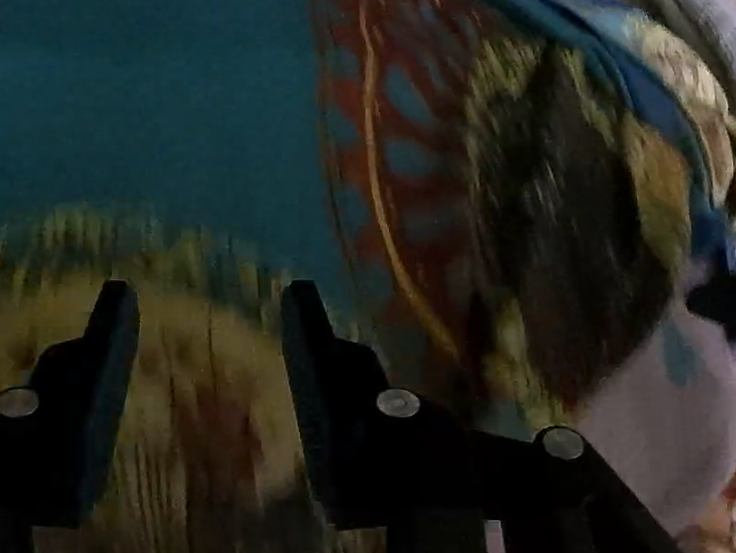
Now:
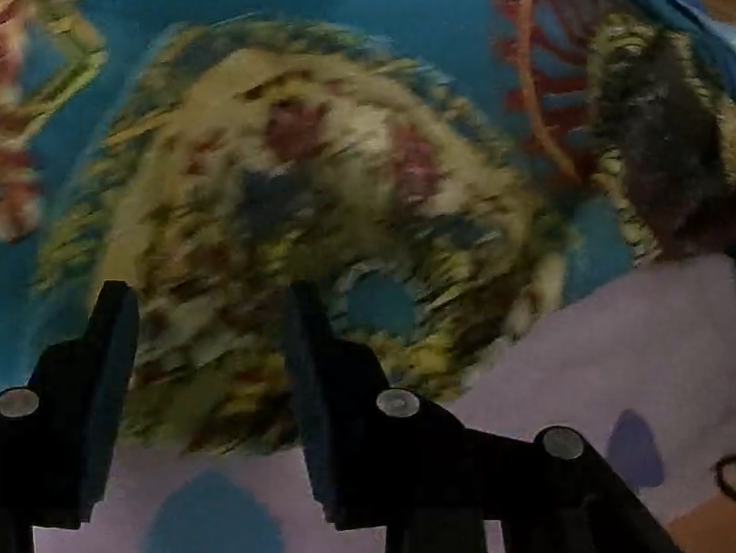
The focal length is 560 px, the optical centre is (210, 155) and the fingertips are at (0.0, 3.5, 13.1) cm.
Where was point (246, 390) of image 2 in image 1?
out of view
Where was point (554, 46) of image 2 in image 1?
[413, 128]
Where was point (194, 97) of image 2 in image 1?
out of view
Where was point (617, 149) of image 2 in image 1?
[516, 299]
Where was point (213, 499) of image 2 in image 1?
out of view
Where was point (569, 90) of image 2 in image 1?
[438, 197]
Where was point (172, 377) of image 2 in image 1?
out of view
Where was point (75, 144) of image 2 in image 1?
out of view
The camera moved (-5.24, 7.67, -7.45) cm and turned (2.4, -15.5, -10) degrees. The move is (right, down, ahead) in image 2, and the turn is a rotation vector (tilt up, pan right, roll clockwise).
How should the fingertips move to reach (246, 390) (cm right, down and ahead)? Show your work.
Same point in image 1: out of view, so can't triangulate
Depth by eye ~ 15.3 cm
Right of the camera ~ 1.0 cm
Down from the camera ~ 6.8 cm
Offset = (right, down, depth) - fingertips = (1.0, 6.8, 15.3) - (0.0, 3.5, 13.1) = (1.0, 3.3, 2.2) cm
Would the fingertips close on that exact spot? no
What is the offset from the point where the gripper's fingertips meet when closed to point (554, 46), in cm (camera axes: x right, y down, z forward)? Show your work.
Same point in image 1: (413, 128)
Lens distortion: too large to triangulate
Depth by eye ~ 26.2 cm
Right of the camera ~ 19.0 cm
Down from the camera ~ -6.0 cm
Offset = (right, down, depth) - fingertips = (19.0, -6.0, 26.2) - (0.0, 3.5, 13.1) = (19.0, -9.5, 13.1) cm
Would the fingertips close on that exact spot? no
